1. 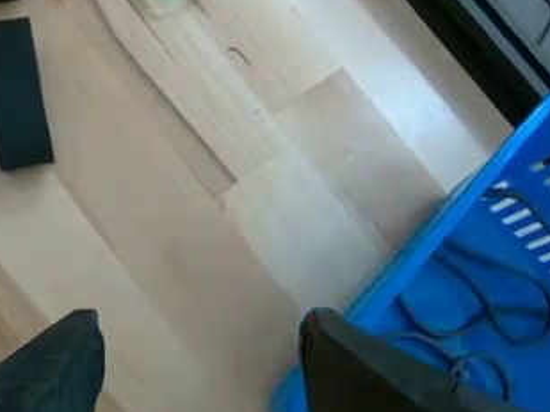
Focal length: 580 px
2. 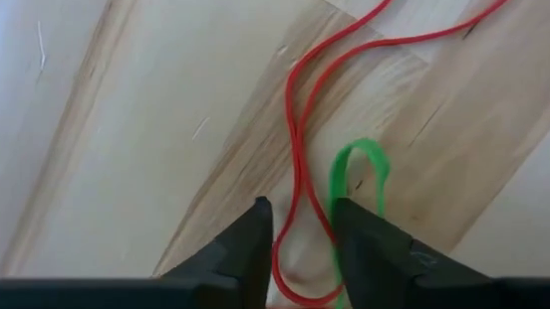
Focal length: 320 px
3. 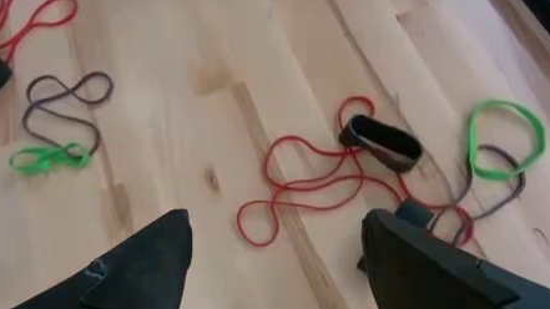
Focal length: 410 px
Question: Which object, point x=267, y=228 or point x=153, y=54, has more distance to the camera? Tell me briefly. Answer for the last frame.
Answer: Farther: point x=153, y=54

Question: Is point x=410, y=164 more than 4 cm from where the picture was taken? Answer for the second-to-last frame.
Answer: yep

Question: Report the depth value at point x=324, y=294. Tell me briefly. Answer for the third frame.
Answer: The camera is 25.5 cm from point x=324, y=294.

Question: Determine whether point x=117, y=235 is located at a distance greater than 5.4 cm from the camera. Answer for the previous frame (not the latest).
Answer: yep

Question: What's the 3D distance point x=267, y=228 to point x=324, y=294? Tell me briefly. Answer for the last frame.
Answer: About 5.5 cm apart.

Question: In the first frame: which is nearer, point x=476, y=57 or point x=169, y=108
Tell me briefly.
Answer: point x=169, y=108

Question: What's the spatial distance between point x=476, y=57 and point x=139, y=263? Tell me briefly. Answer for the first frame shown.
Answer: About 18.2 cm.

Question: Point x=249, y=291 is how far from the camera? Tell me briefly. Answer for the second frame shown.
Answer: Roughly 6.4 cm.

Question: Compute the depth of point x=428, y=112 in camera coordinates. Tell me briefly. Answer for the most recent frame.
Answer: 30.0 cm, roughly.

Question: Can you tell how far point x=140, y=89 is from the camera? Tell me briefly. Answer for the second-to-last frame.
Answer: Estimated at 11.1 cm.

